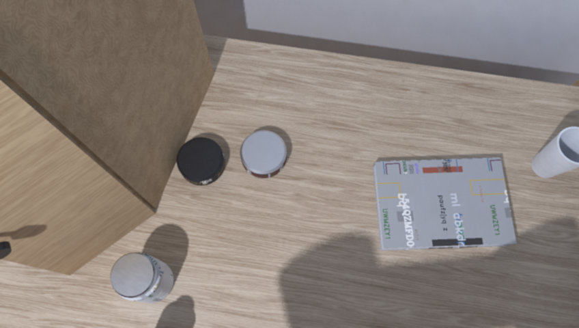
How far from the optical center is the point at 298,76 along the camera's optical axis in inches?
37.80

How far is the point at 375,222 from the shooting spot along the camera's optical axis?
867mm

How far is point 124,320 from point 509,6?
910 mm

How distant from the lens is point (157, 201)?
2.845 ft

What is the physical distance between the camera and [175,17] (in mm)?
699

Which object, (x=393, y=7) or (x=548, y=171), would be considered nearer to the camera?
(x=548, y=171)

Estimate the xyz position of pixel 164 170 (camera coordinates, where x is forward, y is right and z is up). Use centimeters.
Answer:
(85.2, -22.2, -1.1)

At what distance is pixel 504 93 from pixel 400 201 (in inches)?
12.70

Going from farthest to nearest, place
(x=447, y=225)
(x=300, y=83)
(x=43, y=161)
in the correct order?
(x=300, y=83) > (x=447, y=225) > (x=43, y=161)

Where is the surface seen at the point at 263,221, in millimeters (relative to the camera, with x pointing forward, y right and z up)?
(866, -46, -104)

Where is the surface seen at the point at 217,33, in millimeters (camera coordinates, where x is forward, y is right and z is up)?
(1173, -176, 319)

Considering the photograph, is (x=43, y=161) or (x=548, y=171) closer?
(x=43, y=161)

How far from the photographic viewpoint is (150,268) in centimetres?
71.9

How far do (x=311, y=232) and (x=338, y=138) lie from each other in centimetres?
18.9

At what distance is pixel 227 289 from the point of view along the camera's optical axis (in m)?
0.828

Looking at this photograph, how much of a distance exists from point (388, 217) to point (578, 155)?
34.8 centimetres

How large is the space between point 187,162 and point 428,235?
44.3cm

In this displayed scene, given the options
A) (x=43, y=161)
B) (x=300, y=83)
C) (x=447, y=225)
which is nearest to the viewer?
(x=43, y=161)

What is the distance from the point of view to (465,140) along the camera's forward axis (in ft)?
3.014

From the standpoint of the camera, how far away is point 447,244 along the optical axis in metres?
0.828

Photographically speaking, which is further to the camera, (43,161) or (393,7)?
(393,7)

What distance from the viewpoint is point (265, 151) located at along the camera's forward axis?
2.859 ft

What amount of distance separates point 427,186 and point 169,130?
18.25 inches
